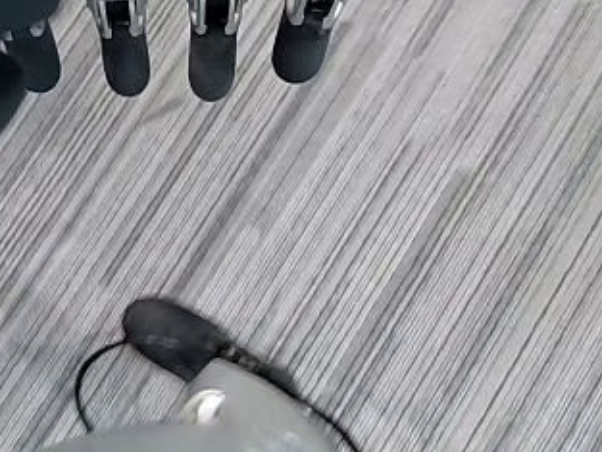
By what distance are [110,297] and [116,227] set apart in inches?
2.74

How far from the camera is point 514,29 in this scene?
65.7 centimetres

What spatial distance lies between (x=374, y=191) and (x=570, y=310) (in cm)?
20.6

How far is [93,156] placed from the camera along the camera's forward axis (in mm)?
589

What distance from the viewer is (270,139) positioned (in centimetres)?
61.5

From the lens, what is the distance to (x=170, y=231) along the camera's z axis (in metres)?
0.586

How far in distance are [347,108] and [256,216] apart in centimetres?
14.1

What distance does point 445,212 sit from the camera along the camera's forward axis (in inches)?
24.62

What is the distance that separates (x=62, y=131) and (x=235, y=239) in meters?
0.211

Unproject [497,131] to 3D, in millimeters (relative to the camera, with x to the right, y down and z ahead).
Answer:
(182, -90, 642)

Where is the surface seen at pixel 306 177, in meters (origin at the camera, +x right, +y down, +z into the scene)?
(0.004, -0.048, 0.614)

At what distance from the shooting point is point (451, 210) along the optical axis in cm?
62.6

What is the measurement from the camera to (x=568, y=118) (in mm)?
651

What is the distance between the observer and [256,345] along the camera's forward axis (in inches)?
22.99

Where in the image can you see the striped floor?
(579,191)
